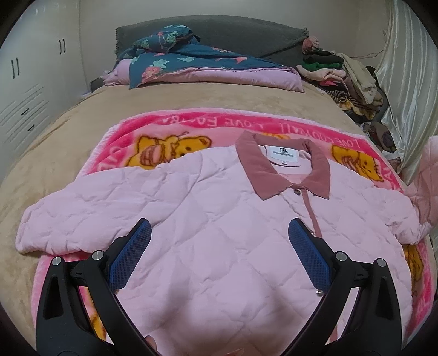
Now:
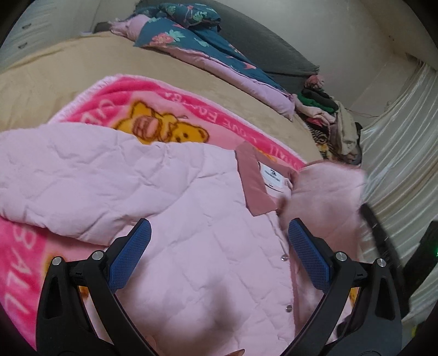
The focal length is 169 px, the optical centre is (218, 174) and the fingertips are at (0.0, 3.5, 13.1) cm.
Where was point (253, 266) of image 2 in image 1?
[267, 251]
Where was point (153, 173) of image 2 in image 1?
[157, 190]
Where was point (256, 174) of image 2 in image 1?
[258, 158]
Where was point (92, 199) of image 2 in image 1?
[109, 223]
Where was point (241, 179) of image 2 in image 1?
[244, 168]
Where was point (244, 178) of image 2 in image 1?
[246, 166]
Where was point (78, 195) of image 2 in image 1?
[99, 222]
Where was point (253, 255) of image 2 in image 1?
[266, 240]
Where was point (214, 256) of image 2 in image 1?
[220, 248]
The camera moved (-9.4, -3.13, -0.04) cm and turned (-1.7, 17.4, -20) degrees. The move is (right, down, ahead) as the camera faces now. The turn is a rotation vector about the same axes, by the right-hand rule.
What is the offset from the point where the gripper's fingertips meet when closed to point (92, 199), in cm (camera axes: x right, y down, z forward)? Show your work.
Match in image 1: (109, 223)
Lens distortion: too large to triangulate
Depth by eye ≈ 15.2 cm
Right of the camera ≈ -14.6 cm
Down from the camera ≈ 3.0 cm
From the fingertips = (right, down, depth) - fingertips = (-14.6, 3.0, 15.2) - (0.0, 3.5, 13.1) = (-14.6, -0.5, 2.1) cm
Is that point where the fingertips would close? no
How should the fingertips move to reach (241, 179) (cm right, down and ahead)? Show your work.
Match in image 1: (244, 168)
Lens distortion: small
With the camera's turn undone = (244, 168) rotated by (1.7, -17.4, 20) degrees = (195, 163)
Shift in x = 195 - 241 = -46 px
Pixels from centre = 195 - 218 = -23 px
Depth = (focal length × move right - pixels from centre × move ahead) / shift = (169 × (-9.4) - (-23) × (-0.04)) / (-46) = (-1588.6 - 0.92) / (-46) = -1589.52 / (-46) = 34.6 cm
Right of the camera = (x - centre x) × depth / focal length = (241 - 218) × 34.6 / 169 = 4.7 cm
Down from the camera = (y - centre y) × depth / focal length = (179 - 174) × 34.6 / 169 = 1.0 cm
From the fingertips = (right, down, depth) - fingertips = (4.7, 1.0, 34.6) - (0.0, 3.5, 13.1) = (4.7, -2.5, 21.5) cm
Is that point where the fingertips would close? no
